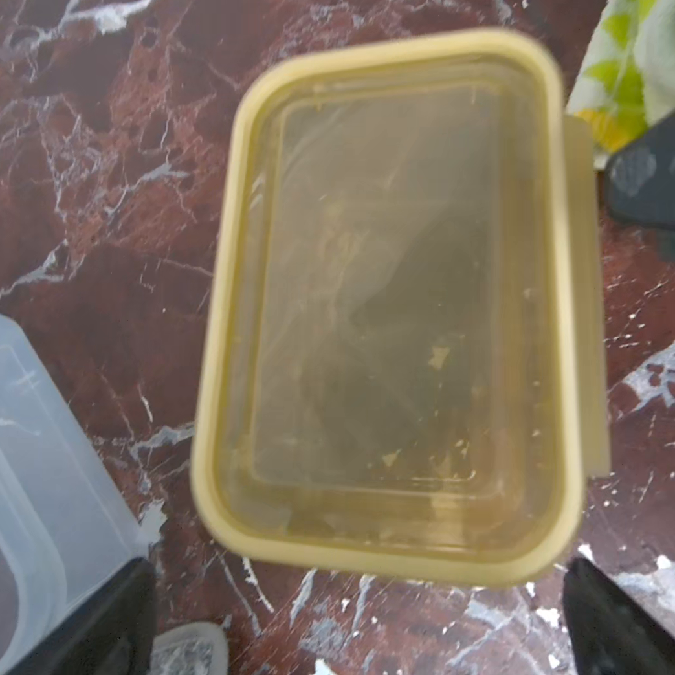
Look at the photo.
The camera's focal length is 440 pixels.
Prompt: Please estimate how far the red marble lies ahead of the gripper tips along its pointing axis.
Response: ~224 millimeters

Prompt: Is the red marble further left than the gripper is?
Response: Yes

